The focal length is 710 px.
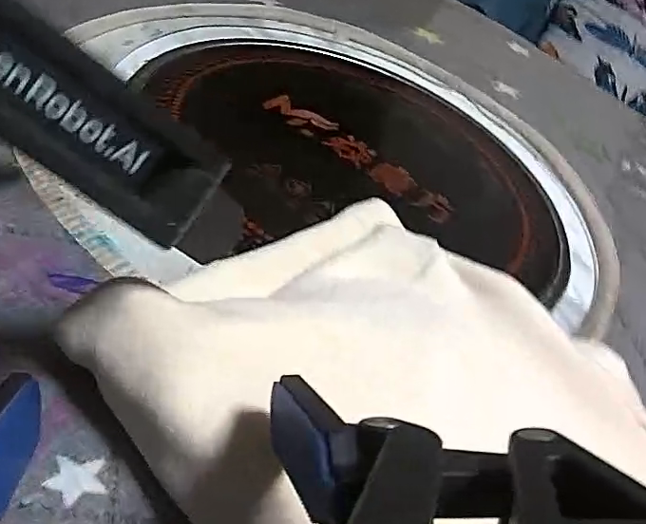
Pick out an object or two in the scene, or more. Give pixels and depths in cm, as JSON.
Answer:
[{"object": "garment", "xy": [346, 329], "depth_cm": 21.2}]

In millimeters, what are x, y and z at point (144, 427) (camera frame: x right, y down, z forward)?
(-45, 43, 175)

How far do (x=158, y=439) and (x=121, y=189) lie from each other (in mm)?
86

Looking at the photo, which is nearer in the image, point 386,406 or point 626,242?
point 386,406

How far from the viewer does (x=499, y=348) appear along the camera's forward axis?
236 mm

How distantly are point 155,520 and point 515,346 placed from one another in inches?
5.28

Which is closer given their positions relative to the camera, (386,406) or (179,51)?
(386,406)

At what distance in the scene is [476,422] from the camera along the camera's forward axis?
0.670 ft

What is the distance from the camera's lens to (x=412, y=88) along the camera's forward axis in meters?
0.44

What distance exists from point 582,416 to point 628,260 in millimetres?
172

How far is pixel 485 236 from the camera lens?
13.48 inches

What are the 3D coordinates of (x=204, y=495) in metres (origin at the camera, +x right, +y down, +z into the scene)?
(-0.027, 0.058, 0.166)

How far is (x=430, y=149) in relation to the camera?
0.39m

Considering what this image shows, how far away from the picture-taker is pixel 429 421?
19.5 centimetres

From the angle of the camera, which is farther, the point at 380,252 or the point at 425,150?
the point at 425,150

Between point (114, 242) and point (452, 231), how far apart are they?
0.16 metres

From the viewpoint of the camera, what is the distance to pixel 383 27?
50.7 centimetres

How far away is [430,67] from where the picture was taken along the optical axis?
0.48 metres
